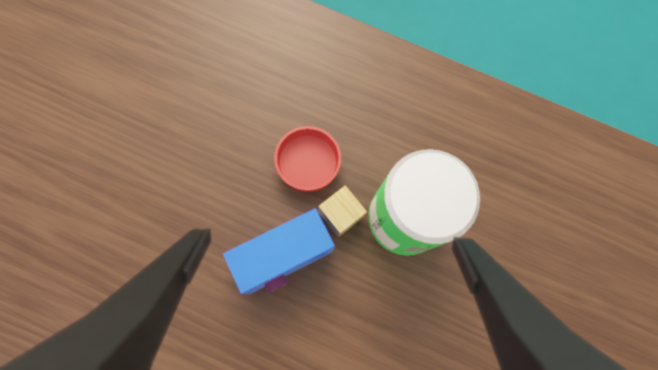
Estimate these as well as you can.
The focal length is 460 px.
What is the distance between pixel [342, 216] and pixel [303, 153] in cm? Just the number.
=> 8
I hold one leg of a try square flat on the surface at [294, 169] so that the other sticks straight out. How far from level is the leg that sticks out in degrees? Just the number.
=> 90
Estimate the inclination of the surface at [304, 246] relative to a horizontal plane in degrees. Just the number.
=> 0
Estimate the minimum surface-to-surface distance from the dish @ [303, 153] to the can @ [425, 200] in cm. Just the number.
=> 4
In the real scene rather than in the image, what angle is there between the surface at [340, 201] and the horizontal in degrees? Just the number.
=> 0
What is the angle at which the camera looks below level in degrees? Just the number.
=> 76
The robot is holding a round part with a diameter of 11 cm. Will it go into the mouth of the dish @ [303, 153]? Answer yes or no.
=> no
